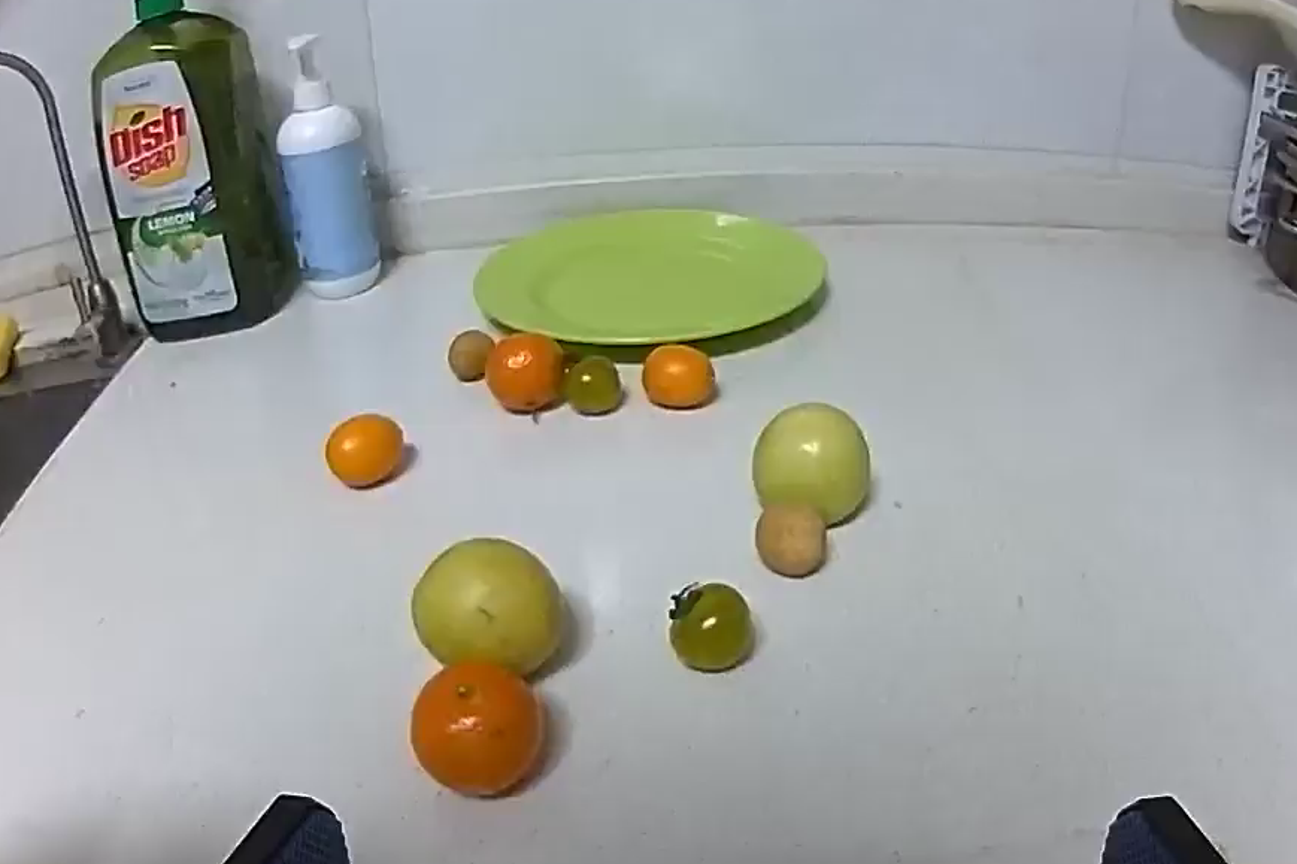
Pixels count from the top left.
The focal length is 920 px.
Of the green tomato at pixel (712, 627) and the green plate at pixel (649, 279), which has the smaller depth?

The green tomato, by the look of it.

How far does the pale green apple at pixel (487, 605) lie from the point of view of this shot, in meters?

0.30 meters or so.

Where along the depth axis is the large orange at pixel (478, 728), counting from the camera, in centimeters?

Maybe 26 centimeters.

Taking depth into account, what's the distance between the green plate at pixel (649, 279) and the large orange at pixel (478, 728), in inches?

Somewhere around 16 inches.

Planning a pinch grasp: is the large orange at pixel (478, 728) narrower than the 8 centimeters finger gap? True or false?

True

